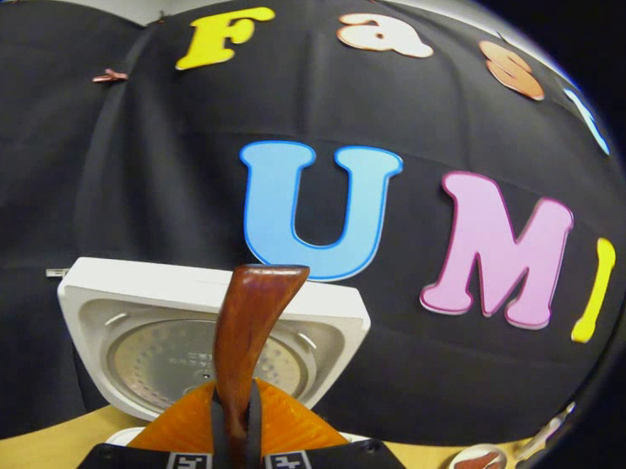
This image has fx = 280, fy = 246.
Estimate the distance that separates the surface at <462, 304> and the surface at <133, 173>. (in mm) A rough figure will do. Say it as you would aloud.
seven hundred sixty-nine millimetres
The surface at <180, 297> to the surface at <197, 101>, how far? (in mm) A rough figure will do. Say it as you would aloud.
five hundred sixty-four millimetres
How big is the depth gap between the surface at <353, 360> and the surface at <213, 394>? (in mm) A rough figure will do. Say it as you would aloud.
four hundred fifteen millimetres
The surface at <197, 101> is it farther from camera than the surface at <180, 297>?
yes
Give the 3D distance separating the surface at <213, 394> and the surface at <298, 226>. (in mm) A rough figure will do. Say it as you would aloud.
four hundred thirty-nine millimetres
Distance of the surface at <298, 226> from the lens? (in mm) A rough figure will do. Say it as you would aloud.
five hundred twenty-eight millimetres
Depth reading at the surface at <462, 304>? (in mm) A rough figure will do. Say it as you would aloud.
four hundred eighty-four millimetres
